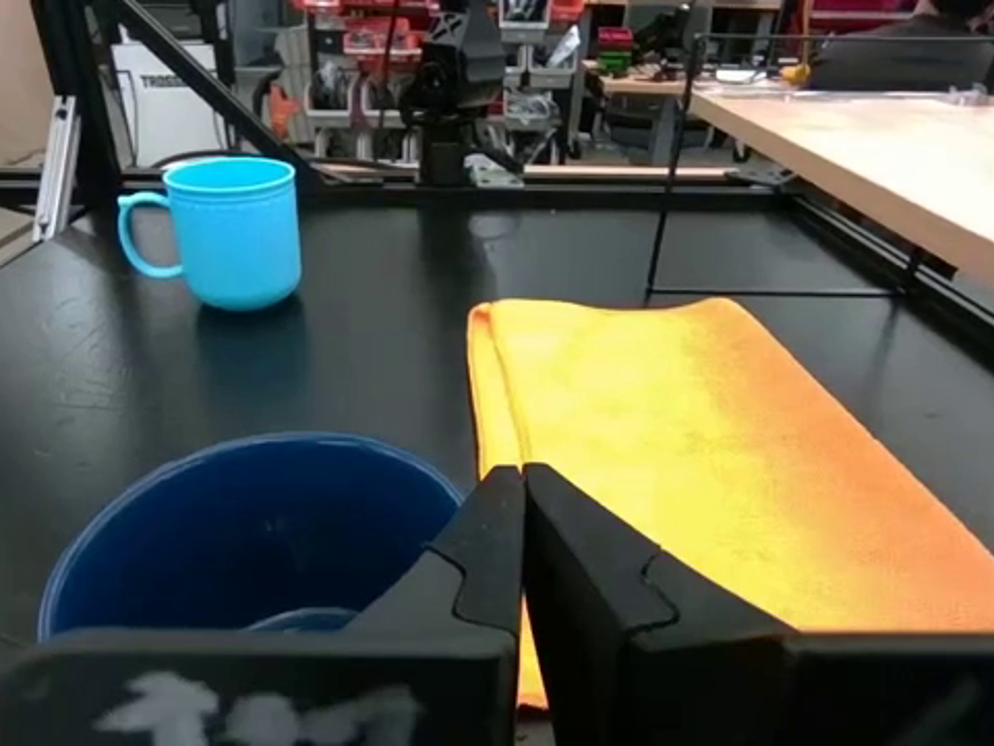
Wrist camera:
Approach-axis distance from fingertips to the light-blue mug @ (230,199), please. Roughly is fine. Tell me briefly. Approx. 35cm.
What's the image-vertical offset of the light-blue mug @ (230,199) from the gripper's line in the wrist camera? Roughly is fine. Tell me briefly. A correction of 1cm up.
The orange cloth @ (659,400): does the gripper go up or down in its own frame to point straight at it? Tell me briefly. Move the gripper down.
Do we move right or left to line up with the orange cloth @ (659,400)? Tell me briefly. I'm going with right.
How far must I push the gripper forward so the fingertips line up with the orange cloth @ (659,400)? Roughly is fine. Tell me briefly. About 25cm, forward only.
